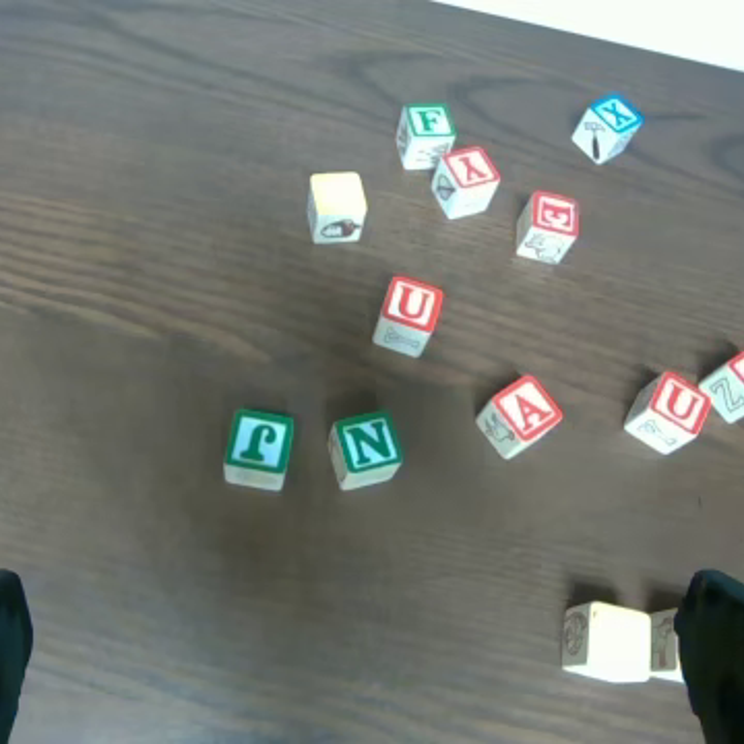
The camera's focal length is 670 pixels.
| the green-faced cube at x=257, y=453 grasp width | 29 mm. |
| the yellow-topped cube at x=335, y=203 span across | 34 mm. |
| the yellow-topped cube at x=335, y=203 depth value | 400 mm. |
